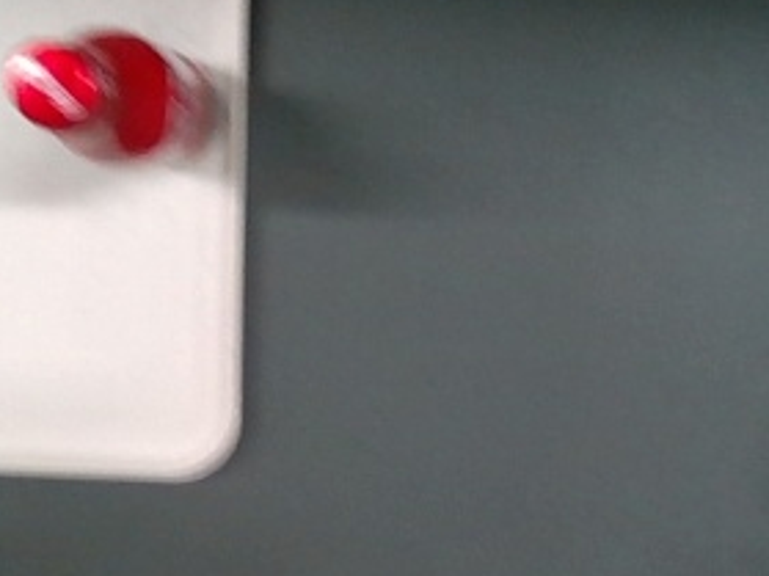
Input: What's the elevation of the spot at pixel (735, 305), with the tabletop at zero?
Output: Relative to the tabletop, the height of the spot at pixel (735, 305) is 0.0 inches.
